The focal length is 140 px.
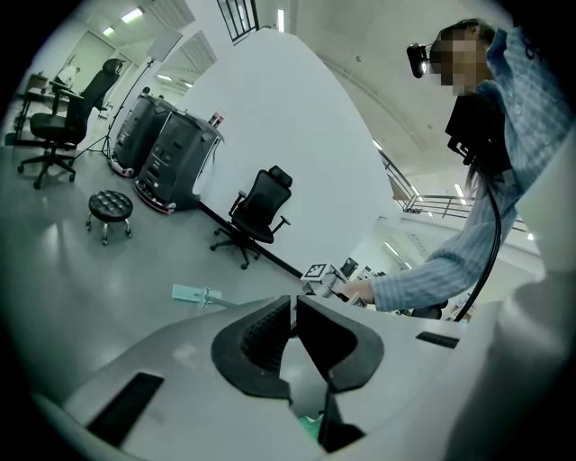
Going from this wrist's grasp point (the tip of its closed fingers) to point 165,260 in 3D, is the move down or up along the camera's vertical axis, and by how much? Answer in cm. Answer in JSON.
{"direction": "down", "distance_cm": 18.5}

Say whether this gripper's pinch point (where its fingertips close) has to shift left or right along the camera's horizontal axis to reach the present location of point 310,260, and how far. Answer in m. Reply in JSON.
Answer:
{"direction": "right", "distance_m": 0.326}

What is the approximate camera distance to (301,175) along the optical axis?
1.812 metres

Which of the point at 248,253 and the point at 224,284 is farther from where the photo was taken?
the point at 248,253

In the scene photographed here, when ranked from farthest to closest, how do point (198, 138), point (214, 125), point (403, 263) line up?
point (403, 263), point (214, 125), point (198, 138)

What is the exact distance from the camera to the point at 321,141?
1.698m

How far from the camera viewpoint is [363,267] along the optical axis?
5293mm

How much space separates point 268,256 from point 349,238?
131.6 centimetres

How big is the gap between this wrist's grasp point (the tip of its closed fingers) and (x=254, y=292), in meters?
1.316

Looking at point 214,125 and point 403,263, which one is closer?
point 214,125

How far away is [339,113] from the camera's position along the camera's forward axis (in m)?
1.590

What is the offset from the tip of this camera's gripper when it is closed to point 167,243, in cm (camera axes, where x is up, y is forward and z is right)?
(-6.9, 84.4, -107.9)

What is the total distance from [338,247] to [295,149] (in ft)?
5.286

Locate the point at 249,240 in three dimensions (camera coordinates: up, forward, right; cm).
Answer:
(-16.1, 189.8, -57.7)

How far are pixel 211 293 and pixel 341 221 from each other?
6.139ft

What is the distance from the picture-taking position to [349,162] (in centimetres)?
178.9

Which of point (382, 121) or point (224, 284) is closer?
point (224, 284)

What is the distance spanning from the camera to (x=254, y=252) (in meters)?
1.922

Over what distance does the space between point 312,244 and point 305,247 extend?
119mm

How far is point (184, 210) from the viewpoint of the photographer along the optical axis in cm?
155.8

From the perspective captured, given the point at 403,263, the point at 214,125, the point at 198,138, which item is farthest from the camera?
the point at 403,263

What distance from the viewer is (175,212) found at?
1386mm

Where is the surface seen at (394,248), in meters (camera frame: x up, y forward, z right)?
(-0.868, 5.194, 4.679)

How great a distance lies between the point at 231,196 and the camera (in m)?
1.844

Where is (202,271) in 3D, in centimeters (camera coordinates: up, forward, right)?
(-35.7, 101.6, -75.0)

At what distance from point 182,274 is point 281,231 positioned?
137.6 cm

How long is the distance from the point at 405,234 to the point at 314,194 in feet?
14.241
